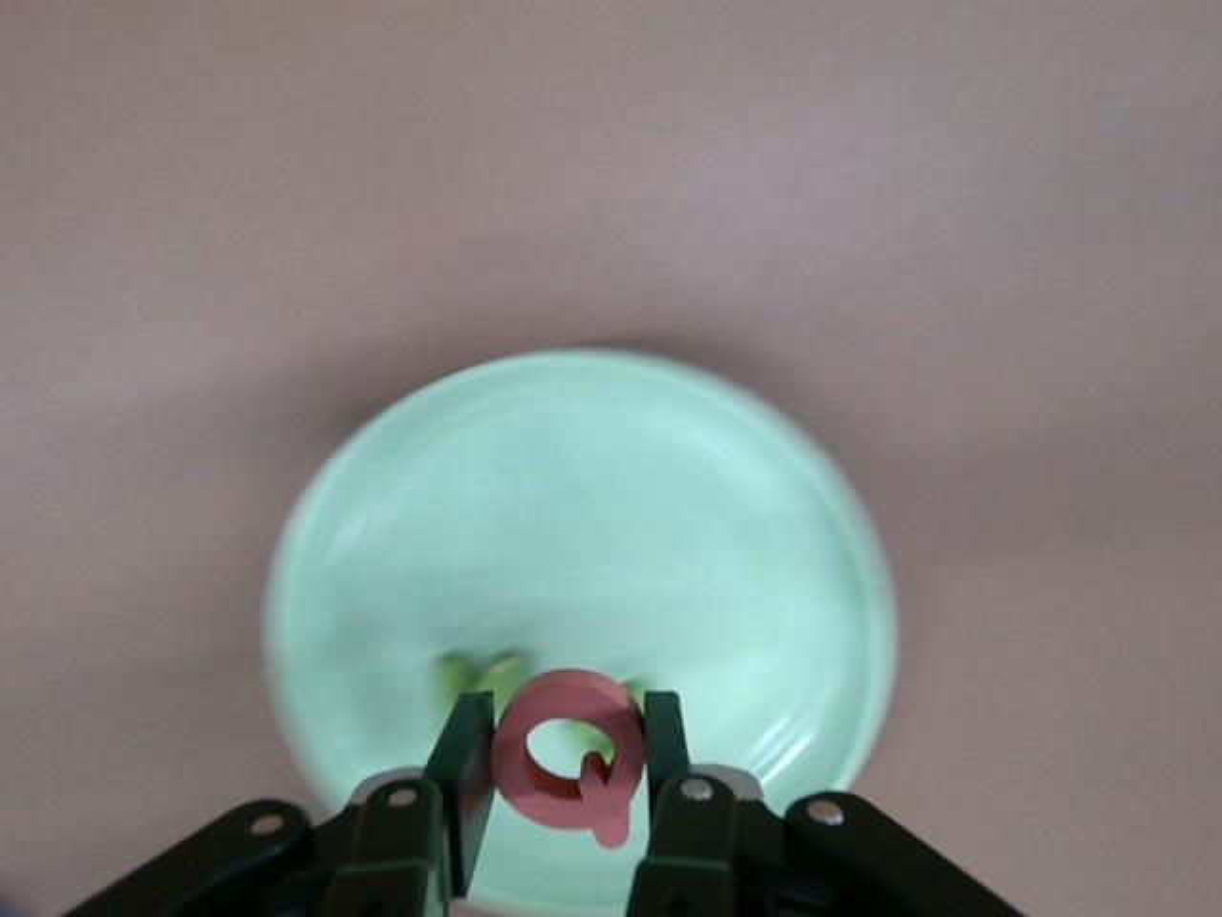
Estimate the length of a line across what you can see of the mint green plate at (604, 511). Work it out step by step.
Actual size ≈ 19.2 cm
Edges: (272, 577), (887, 582)
Apparent size = √((887 − 272)² + (582 − 577)²) = 615 px
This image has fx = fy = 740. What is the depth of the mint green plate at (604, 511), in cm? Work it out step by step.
Distance from the camera = focal length × actual size / apparent size = 740 × 19.2 / 615 = 23.1 cm
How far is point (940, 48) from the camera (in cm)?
21.7
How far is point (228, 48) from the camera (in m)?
0.224
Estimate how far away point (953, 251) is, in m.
0.230
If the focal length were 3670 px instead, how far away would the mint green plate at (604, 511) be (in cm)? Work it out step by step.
Distance from the camera = focal length × actual size / apparent size = 3670 × 19.2 / 615 = 114.6 cm
